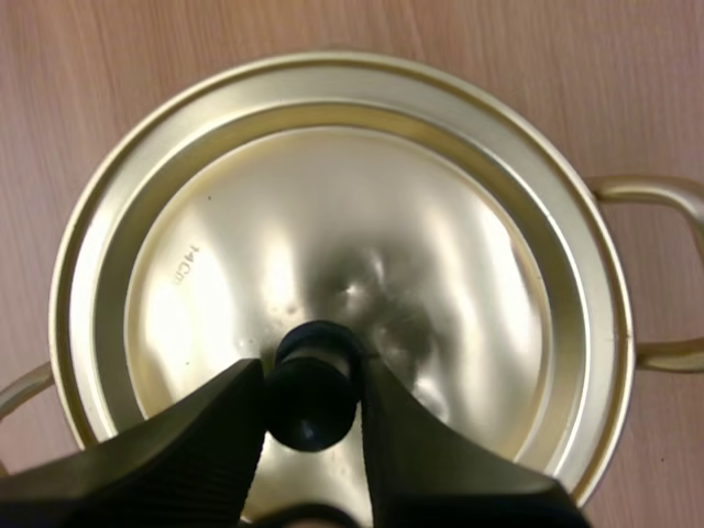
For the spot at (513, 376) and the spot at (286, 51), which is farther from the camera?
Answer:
The farther one is the spot at (286, 51).
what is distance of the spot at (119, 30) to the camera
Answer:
About 16.8 cm from the camera.
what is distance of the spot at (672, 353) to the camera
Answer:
Estimated at 16.9 cm.
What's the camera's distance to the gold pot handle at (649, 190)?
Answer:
That's 16.7 cm.
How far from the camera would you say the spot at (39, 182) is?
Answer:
Maybe 18.1 cm.
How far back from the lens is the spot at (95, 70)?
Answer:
Roughly 17.2 cm from the viewpoint.
